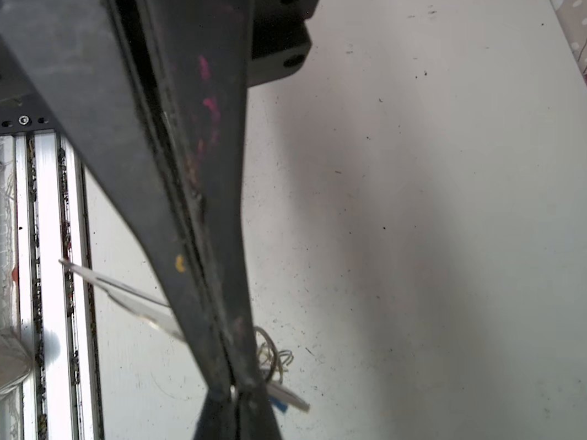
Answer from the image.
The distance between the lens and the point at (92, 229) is 36.0 centimetres.
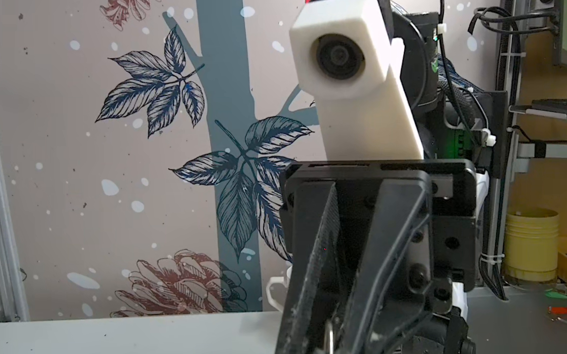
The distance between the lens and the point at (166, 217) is 74.1 centimetres.
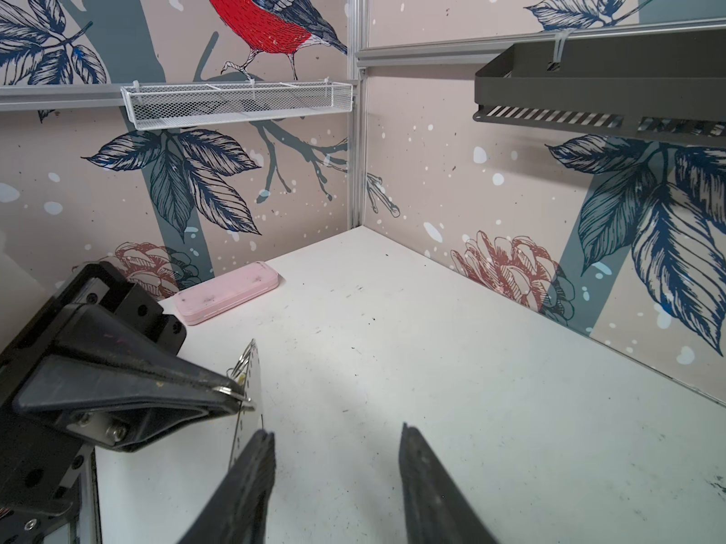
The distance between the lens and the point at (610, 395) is 48.0 centimetres.
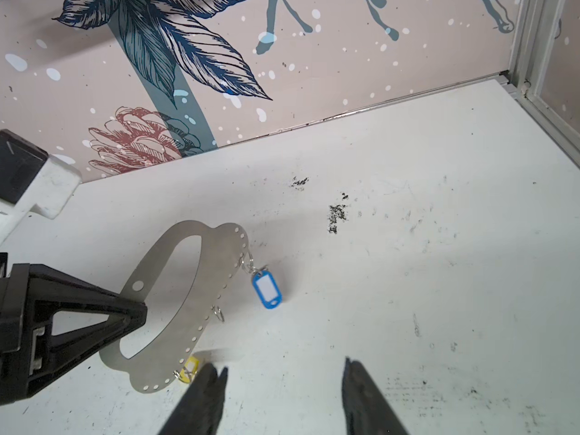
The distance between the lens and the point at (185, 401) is 7.7 centimetres.
